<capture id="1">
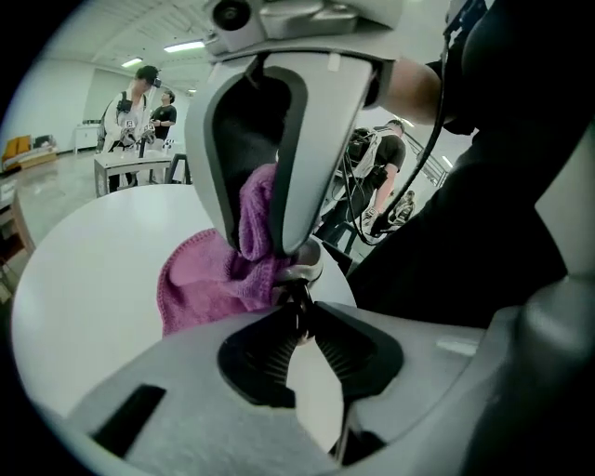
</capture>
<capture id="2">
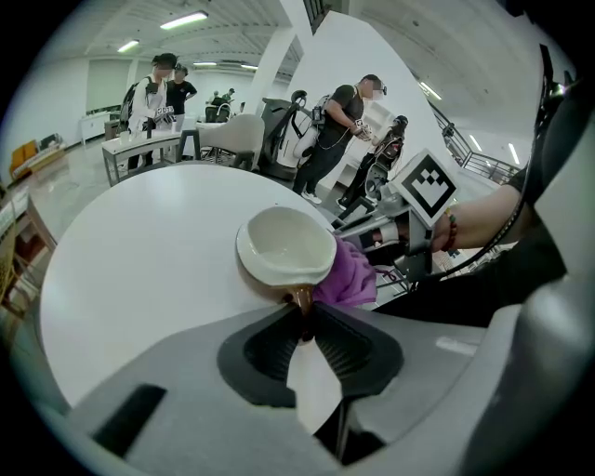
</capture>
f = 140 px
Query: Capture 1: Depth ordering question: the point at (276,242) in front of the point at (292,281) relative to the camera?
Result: yep
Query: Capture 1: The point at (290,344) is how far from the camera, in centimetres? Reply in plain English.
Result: Roughly 8.0 cm from the viewpoint.
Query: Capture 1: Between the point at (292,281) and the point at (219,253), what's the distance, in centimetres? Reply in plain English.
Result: About 5.2 cm apart.
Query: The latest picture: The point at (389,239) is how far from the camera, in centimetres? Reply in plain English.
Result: The depth is 15.6 cm.
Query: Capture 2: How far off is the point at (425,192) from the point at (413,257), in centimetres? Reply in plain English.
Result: Best guess: 8.3 cm.
